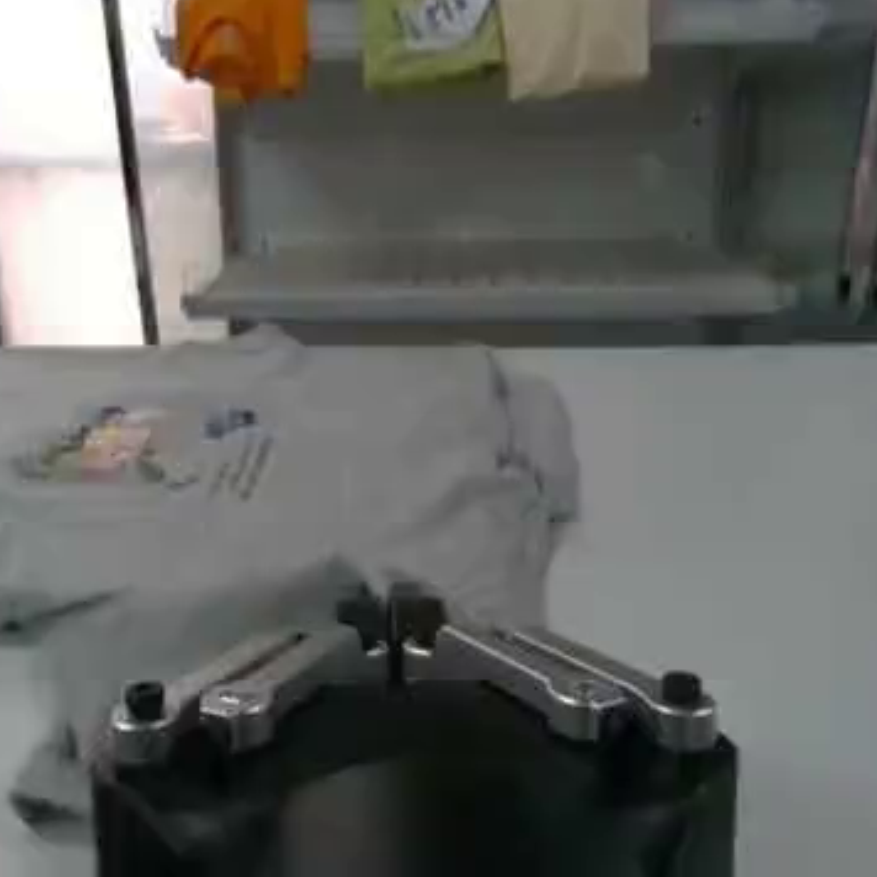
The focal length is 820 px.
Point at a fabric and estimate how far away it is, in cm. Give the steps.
Position in the image: (572, 13)
Edges: (506, 35), (649, 35)
Size in the image = 649 − 506 = 143 px
True size ≈ 18.5 cm
Depth = focal length × true size ÷ size in the image = 820 × 18.5 ÷ 143 = 106.1 cm
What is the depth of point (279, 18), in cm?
109.4
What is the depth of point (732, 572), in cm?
35.1
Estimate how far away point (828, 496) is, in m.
0.416
